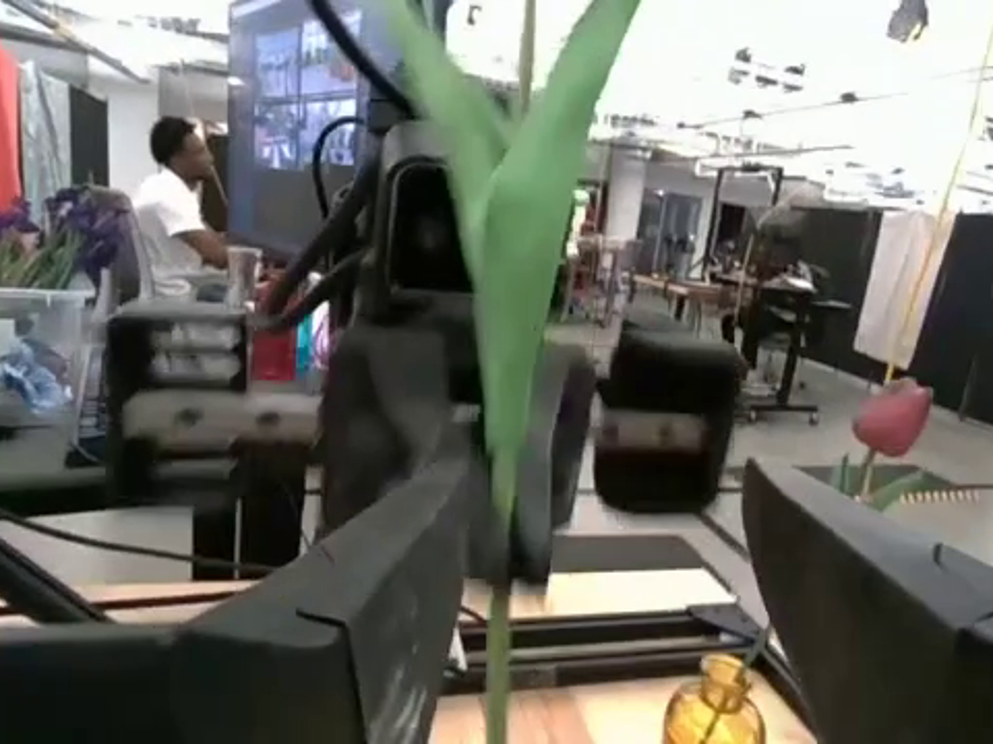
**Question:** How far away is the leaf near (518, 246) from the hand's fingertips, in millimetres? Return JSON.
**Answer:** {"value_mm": 51}

